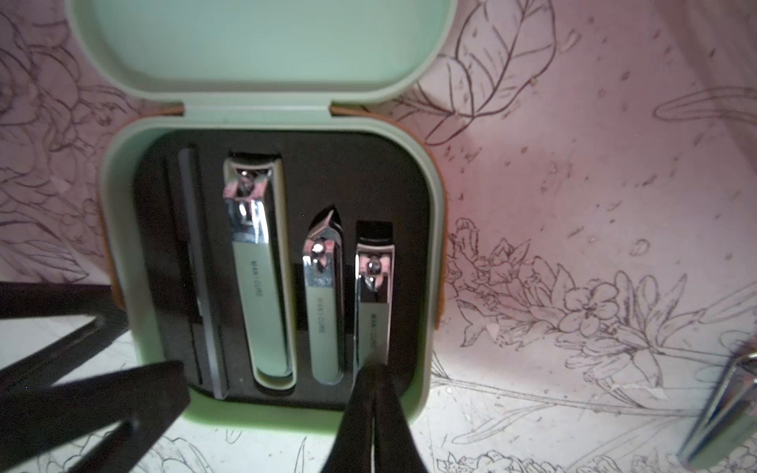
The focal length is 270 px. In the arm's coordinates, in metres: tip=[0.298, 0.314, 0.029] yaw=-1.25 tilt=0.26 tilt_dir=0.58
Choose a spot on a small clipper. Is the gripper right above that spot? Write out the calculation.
Small clipper: at (321, 250)
Spot straight below the gripper: (377, 349)
Offset right in the image ≈ -0.018 m
Offset up in the image ≈ 0.045 m
Image right, in the arm's axes = (cos(yaw), sin(yaw)) = (cos(-1.25), sin(-1.25)) = (0.315, -0.949)
Image up, in the arm's axes = (-sin(yaw), cos(yaw)) = (0.949, 0.315)
Move = offset right × image right + offset up × image up = -0.018 × (0.315, -0.949) + 0.045 × (0.949, 0.315) = (0.037, 0.031) m
Target = tip + move = (0.298, 0.314) + (0.037, 0.031) = (0.335, 0.345) m
Length of the move = √(0.037² + 0.031²) = 0.048 m
Lined up (within 0.02 m)? 0.048 ≥ 0.02, so no
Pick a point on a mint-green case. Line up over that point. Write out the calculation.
Mint-green case: at (258, 64)
Spot straight below the gripper: (377, 349)
Offset right in the image ≈ -0.037 m
Offset up in the image ≈ 0.098 m
Image right, in the arm's axes = (cos(yaw), sin(yaw)) = (cos(-1.25), sin(-1.25)) = (0.315, -0.949)
Image up, in the arm's axes = (-sin(yaw), cos(yaw)) = (0.949, 0.315)
Move = offset right × image right + offset up × image up = -0.037 × (0.315, -0.949) + 0.098 × (0.949, 0.315) = (0.081, 0.066) m
Target = tip + move = (0.298, 0.314) + (0.081, 0.066) = (0.379, 0.380) m
Length of the move = √(0.081² + 0.066²) = 0.104 m
Lined up to begin with (within 0.02 m)? 0.104 ≥ 0.02, so no
